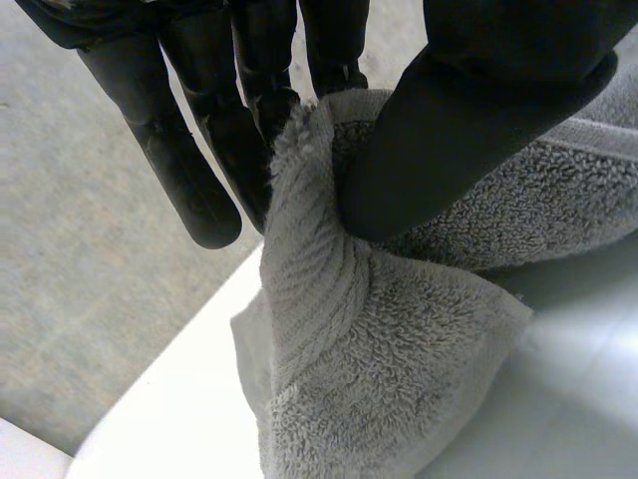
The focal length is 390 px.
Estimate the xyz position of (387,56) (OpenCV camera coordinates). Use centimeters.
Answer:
(12.0, -33.4, 69.6)

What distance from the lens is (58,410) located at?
0.566 meters

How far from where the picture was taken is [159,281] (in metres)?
0.597

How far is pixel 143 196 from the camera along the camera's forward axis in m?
0.576

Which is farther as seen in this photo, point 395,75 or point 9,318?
point 395,75

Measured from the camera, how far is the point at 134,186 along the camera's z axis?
1.871ft

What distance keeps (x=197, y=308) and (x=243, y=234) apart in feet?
0.455

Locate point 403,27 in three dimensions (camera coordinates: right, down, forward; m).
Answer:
(0.150, -0.389, 0.702)

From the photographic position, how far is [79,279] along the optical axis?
558 mm

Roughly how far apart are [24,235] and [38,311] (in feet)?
0.358

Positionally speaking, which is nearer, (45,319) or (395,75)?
(45,319)

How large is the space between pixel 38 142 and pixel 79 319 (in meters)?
0.253

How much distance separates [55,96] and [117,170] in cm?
12.0

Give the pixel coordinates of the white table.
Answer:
(579, 400)

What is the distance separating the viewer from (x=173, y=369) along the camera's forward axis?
0.505 m

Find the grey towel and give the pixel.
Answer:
(398, 380)

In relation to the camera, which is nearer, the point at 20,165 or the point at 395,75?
the point at 20,165

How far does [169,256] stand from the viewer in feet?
1.964

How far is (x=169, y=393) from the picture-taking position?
0.454 meters
